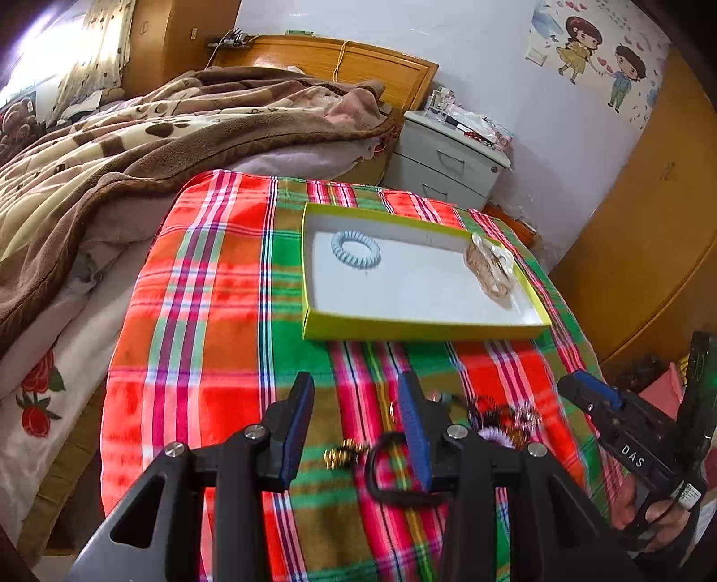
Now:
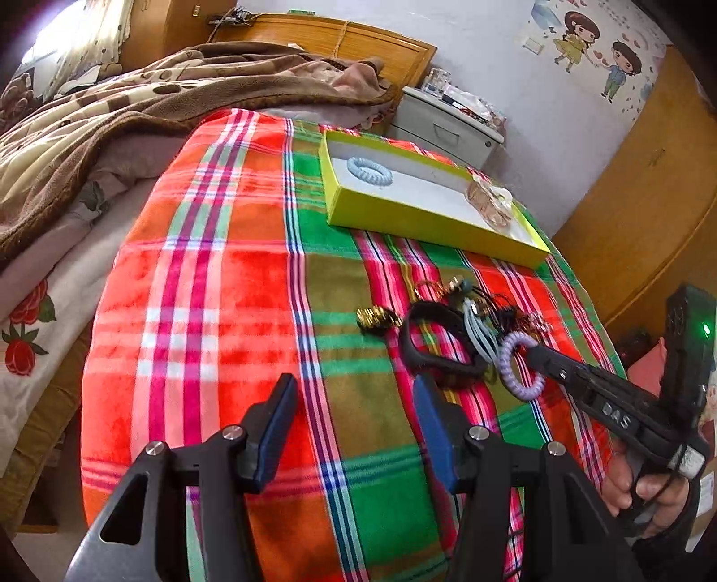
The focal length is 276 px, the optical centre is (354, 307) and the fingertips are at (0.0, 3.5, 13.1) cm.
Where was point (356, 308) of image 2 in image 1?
[324, 447]
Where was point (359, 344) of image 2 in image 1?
[327, 479]
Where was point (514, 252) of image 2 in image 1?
[510, 333]
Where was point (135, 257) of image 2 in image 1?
[122, 389]
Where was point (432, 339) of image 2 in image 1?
[400, 463]
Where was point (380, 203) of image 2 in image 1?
[356, 323]
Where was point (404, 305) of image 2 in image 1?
[376, 433]
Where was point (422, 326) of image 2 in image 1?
[392, 449]
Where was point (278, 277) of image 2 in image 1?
[252, 416]
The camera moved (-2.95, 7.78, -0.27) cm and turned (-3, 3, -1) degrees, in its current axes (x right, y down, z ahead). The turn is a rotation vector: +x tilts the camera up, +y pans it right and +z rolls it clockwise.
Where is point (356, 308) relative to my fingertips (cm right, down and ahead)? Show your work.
Match in image 1: (324, 447)
Lens distortion: too large to triangulate
Estimated depth ~ 16.8 cm
Right of the camera = (x - centre x) * depth / focal length = (356 - 354) * 16.8 / 276 = 0.1 cm
Down from the camera = (y - centre y) * depth / focal length = (308 - 307) * 16.8 / 276 = 0.1 cm
Offset = (right, down, depth) - fingertips = (0.1, 0.1, 16.8) - (0.0, 3.5, 13.1) = (0.1, -3.4, 3.7) cm
Would the fingertips close on that exact spot? no
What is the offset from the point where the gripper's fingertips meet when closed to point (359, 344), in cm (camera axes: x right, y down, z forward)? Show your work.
Match in image 1: (327, 479)
Lens distortion: too large to triangulate
Estimated depth ~ 15.4 cm
Right of the camera = (x - centre x) * depth / focal length = (359 - 354) * 15.4 / 276 = 0.3 cm
Down from the camera = (y - centre y) * depth / focal length = (344 - 307) * 15.4 / 276 = 2.1 cm
Offset = (right, down, depth) - fingertips = (0.3, 2.1, 15.4) - (0.0, 3.5, 13.1) = (0.3, -1.4, 2.3) cm
Would the fingertips close on that exact spot? no
